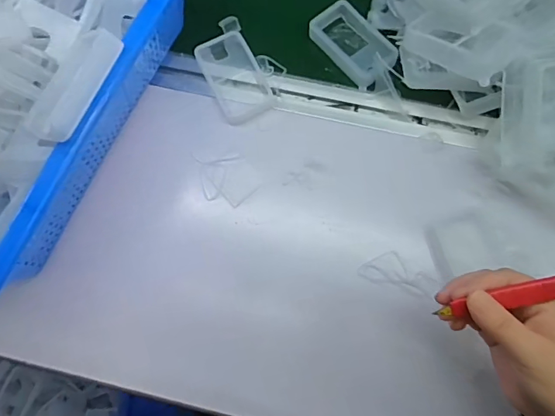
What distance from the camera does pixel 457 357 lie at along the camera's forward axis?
1.374ft

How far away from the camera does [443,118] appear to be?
1.567 feet

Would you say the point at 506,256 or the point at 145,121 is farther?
the point at 145,121

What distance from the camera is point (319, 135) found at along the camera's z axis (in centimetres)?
48.3

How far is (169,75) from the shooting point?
511 millimetres

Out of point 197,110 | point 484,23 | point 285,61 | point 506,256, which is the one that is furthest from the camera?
point 285,61

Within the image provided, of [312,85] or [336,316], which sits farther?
[312,85]

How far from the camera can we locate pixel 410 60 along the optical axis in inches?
17.51

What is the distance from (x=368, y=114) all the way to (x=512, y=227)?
0.183 metres

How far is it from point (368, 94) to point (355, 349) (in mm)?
261

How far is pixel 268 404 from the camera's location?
0.430 m

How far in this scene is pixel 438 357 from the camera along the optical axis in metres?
0.422

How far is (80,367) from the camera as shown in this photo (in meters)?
0.446

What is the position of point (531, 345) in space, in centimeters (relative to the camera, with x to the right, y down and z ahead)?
(16.6, 9.0, 29.5)

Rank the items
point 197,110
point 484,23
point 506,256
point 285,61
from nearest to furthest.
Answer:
point 484,23 → point 506,256 → point 197,110 → point 285,61

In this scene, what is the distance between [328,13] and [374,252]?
27.9 cm

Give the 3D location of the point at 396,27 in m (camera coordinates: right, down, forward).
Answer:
(0.126, -0.192, 0.486)

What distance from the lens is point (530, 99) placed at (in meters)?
0.389

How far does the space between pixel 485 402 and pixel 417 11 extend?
0.374 m

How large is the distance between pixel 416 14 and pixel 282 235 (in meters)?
0.255

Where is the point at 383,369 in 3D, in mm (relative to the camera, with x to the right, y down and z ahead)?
(99, 150, 427)

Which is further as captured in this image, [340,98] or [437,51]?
[340,98]

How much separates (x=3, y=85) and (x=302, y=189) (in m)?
0.278
